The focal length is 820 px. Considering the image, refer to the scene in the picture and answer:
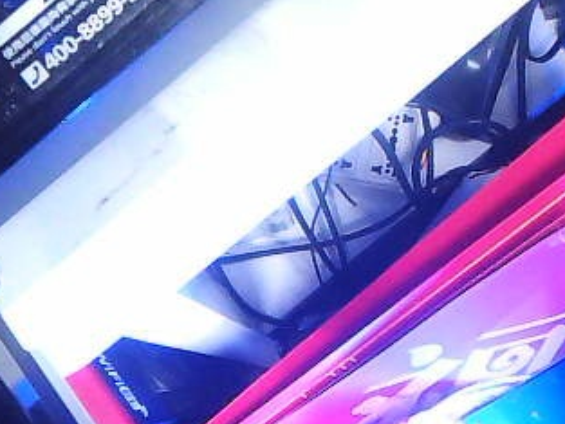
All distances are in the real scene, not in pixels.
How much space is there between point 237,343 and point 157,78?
0.398 metres

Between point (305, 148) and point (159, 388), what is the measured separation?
0.253 meters

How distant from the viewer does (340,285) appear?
748mm

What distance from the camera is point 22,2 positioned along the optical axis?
303 mm

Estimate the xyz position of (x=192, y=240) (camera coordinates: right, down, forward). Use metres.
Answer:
(-0.040, 0.013, 0.359)

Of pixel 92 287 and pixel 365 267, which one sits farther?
pixel 365 267

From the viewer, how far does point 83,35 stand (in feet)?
0.976

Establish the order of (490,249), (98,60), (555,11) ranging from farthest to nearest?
(555,11) > (490,249) > (98,60)

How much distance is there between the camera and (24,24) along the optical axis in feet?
0.988

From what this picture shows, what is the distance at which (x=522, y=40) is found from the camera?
0.710 m

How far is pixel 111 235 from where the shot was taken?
0.350 metres

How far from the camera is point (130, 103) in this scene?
0.322 meters

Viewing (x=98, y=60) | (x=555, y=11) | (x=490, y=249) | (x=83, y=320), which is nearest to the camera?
(x=98, y=60)

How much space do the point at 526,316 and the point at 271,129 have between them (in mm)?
336

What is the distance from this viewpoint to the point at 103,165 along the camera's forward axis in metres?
0.346

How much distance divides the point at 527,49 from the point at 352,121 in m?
0.420

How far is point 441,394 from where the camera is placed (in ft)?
2.086

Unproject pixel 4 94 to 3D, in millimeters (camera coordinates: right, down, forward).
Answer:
(-99, -41, 297)

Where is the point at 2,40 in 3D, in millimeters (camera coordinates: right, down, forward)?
(-100, -61, 301)

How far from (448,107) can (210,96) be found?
411mm

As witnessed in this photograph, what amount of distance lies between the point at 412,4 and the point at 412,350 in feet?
0.957

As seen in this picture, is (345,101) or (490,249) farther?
(490,249)

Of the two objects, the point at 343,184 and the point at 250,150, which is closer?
the point at 250,150
